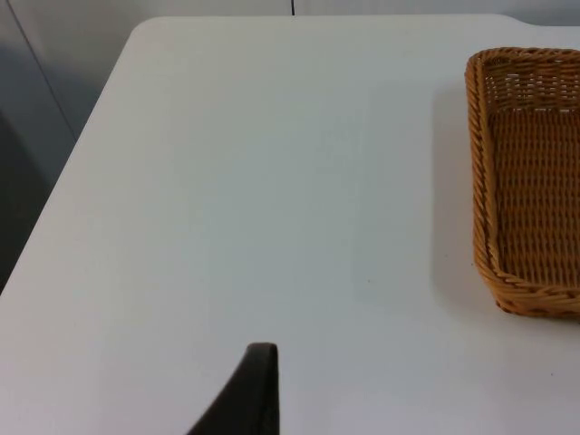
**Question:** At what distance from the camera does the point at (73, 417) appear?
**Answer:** 41.3 cm

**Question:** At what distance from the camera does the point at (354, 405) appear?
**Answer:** 40.5 cm

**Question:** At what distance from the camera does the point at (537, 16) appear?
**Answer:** 72.2 cm

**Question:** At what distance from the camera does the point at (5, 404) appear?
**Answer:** 42.2 cm

